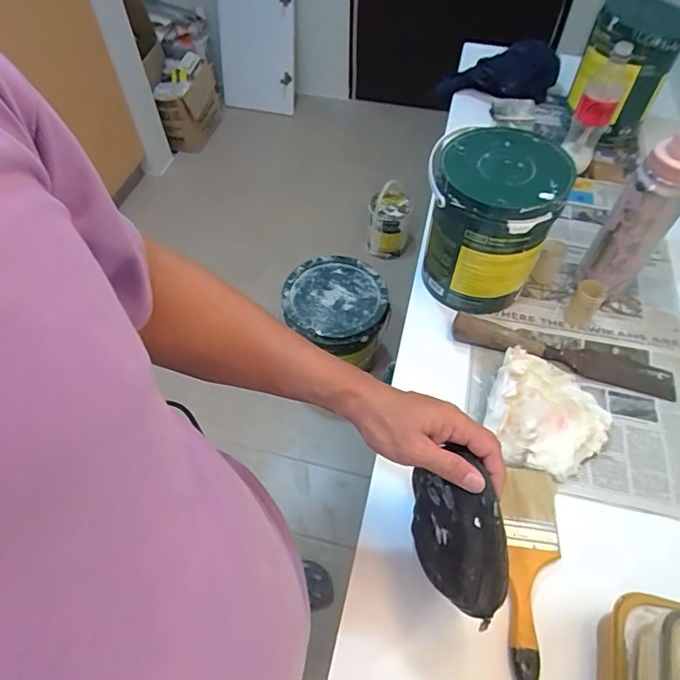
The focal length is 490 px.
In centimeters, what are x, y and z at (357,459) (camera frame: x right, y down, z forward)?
(4.8, 33.6, 137.7)

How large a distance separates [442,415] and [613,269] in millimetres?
431

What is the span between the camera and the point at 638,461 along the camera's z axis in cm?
60.8

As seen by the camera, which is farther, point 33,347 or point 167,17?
point 167,17

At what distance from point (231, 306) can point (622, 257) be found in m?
0.54

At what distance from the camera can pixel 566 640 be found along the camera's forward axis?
50.4 centimetres

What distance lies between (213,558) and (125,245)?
0.625 ft

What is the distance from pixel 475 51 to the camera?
3.675 ft

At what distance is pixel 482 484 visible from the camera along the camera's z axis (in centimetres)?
41.8

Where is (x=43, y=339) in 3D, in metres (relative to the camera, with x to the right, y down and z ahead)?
(-0.112, 0.000, 0.184)

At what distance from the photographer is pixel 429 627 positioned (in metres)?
0.51

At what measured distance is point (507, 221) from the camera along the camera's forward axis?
58.5 cm

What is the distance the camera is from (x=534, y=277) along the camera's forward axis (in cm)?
76.7

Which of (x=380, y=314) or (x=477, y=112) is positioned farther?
(x=380, y=314)

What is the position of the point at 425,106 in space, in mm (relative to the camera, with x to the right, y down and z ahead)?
(356, -971, 2025)

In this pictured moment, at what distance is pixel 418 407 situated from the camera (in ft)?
1.43

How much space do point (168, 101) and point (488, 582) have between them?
197.8cm

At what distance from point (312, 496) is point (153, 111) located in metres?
1.48

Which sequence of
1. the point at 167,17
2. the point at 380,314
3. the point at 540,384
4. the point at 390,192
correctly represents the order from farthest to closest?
the point at 167,17 > the point at 390,192 > the point at 380,314 > the point at 540,384

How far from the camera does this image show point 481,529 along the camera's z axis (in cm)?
41.2

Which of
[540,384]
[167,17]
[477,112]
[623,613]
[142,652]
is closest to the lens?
[142,652]

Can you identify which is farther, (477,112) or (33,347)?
(477,112)

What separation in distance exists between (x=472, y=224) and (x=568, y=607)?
449 millimetres
